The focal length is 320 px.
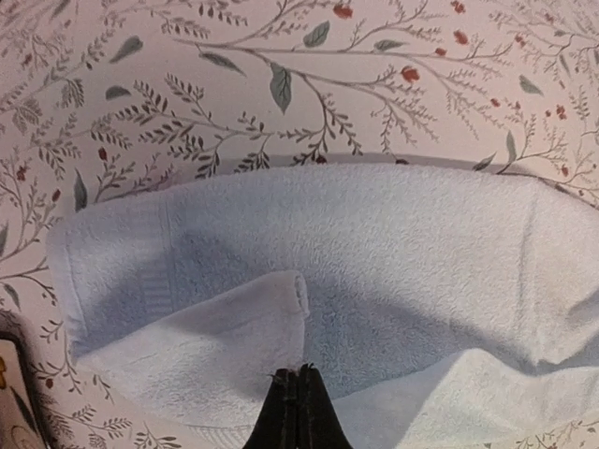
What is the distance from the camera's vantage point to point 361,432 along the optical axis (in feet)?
0.58

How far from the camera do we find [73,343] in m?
0.18

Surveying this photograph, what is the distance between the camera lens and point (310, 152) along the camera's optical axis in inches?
8.06

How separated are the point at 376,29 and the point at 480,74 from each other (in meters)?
0.10

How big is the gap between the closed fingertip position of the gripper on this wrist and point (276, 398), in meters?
0.02

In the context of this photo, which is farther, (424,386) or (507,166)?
(507,166)

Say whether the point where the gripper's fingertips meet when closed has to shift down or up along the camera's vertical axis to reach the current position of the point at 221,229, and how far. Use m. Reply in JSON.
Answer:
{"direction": "up", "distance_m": 0.046}

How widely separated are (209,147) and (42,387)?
240 mm

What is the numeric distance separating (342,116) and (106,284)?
0.636 feet

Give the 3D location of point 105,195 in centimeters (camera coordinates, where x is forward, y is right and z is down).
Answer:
(19.4, -13.3, -1.7)

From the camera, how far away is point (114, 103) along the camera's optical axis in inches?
7.84

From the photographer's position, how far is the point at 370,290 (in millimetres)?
194

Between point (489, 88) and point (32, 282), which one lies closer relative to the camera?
point (32, 282)

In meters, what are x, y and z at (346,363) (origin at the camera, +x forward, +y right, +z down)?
(0.188, 0.032, 0.091)

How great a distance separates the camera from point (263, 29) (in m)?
0.21

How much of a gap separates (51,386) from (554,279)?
1.398ft

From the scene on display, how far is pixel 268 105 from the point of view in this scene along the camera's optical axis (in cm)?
20.5

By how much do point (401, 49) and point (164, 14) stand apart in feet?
0.63

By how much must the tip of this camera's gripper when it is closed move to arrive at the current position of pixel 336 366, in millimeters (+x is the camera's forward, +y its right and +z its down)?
(94, 25, 41)

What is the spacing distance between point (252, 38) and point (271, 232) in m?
0.14

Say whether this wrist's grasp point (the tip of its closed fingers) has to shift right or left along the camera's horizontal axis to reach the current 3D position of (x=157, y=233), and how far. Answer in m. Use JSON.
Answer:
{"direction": "left", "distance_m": 0.085}

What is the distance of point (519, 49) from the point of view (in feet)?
0.74

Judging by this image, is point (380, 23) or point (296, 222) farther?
point (380, 23)

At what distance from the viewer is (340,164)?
20.0cm

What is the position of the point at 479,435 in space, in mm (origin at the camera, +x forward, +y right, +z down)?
(182, 143, 168)
